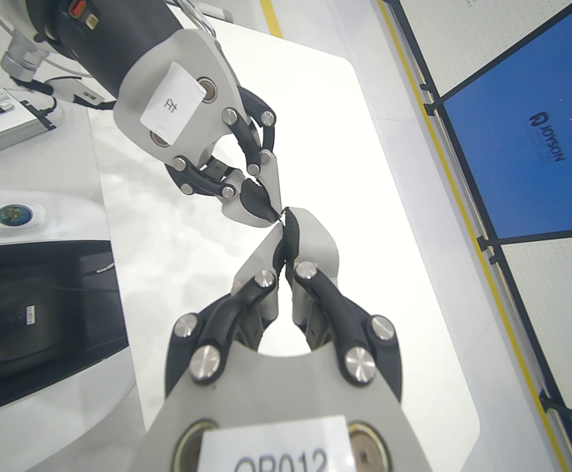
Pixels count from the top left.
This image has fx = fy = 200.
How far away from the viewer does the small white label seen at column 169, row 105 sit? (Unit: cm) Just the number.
11.3

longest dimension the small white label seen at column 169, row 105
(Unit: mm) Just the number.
41

